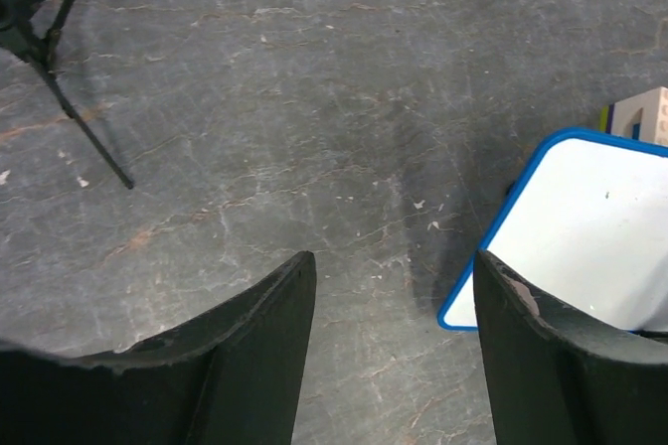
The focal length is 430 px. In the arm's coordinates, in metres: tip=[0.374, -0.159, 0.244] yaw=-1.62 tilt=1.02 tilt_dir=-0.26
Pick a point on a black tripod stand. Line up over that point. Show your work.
Black tripod stand: at (3, 5)
Where the gripper would land: (305, 256)
Error right in the picture ≈ -0.183 m
Error up in the picture ≈ 0.144 m
Picture right, in the arm's axes = (cos(yaw), sin(yaw)) = (cos(-1.62), sin(-1.62)) = (-0.049, -0.999)
Picture up, in the arm's axes = (-sin(yaw), cos(yaw)) = (0.999, -0.049)
Move = error right × picture right + error up × picture up = -0.183 × (-0.049, -0.999) + 0.144 × (0.999, -0.049) = (0.153, 0.176) m
Goal = tip + move = (0.374, -0.159) + (0.153, 0.176) = (0.527, 0.017) m
Length of the move = √(0.153² + 0.176²) = 0.233 m
Lined up before the move (within 0.02 m)? 0.233 ≥ 0.02, so no
